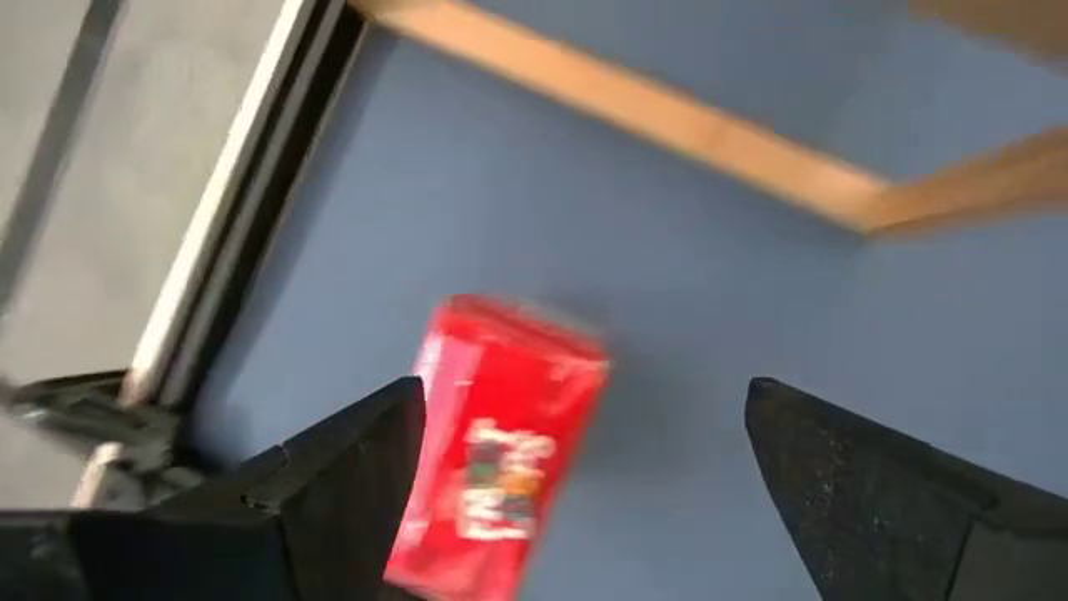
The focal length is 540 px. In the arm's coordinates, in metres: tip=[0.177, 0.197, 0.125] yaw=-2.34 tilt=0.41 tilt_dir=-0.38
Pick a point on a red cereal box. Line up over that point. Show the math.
Red cereal box: pixel (513, 369)
Spot straight below the gripper: (595, 387)
Offset right in the picture ≈ -0.020 m
Offset up in the picture ≈ 0.005 m
Picture right, in the arm's axes = (cos(yaw), sin(yaw)) = (cos(-2.34), sin(-2.34)) = (-0.696, -0.718)
Picture up, in the arm's axes = (-sin(yaw), cos(yaw)) = (0.718, -0.696)
Move = offset right * picture right + offset up * picture up = -0.020 * (-0.696, -0.718) + 0.005 * (0.718, -0.696) = (0.018, 0.011) m
Goal = tip + move = (0.177, 0.197) + (0.018, 0.011) = (0.195, 0.208) m
Distance to move = sqrt(0.018^2 + 0.011^2) = 0.021 m
Lined up already (within 0.02 m)? 0.021 >= 0.02, so no
